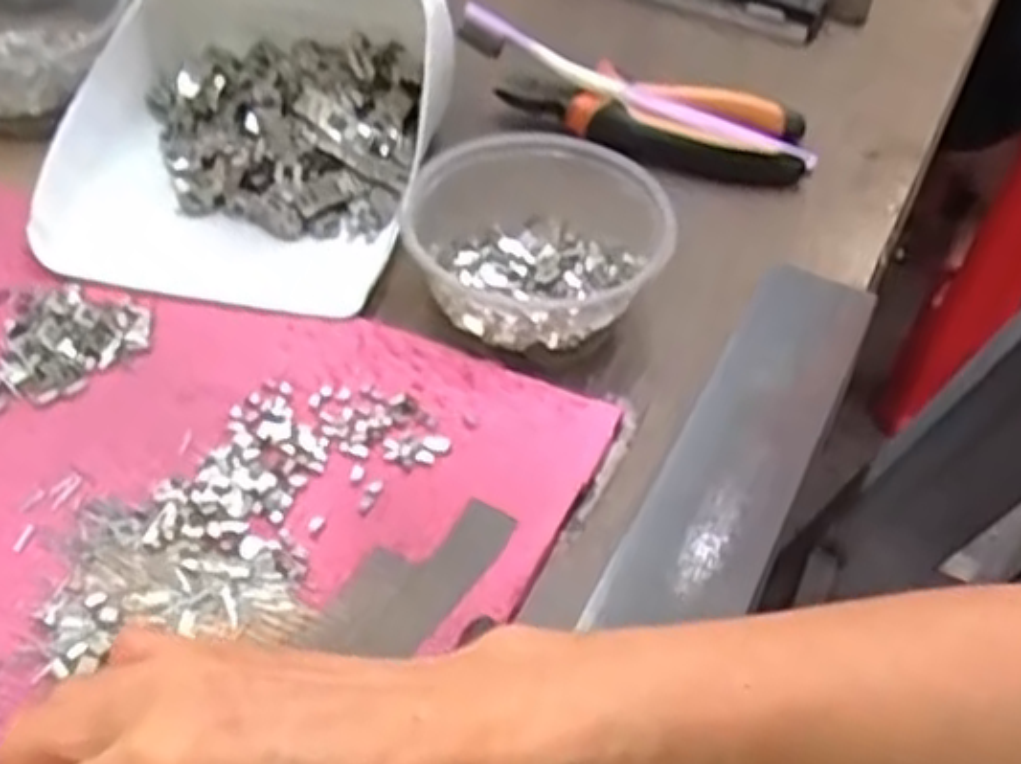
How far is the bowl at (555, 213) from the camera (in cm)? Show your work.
Opposite edges: (401, 236), (678, 236)
Actual size across the view: about 11.4 cm
Size in the image = 678 - 401 = 277 px
Focal length: about 1220 px
Depth = focal length * actual size / size in the image = 1220 * 11.4 / 277 = 50.2 cm
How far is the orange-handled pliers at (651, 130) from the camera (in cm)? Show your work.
Opposite edges: (502, 101), (800, 161)
Actual size across the view: about 14.8 cm
Size in the image = sqrt((800 - 502)^2 + (161 - 101)^2) = 304 px
Depth = focal length * actual size / size in the image = 1220 * 14.8 / 304 = 59.4 cm
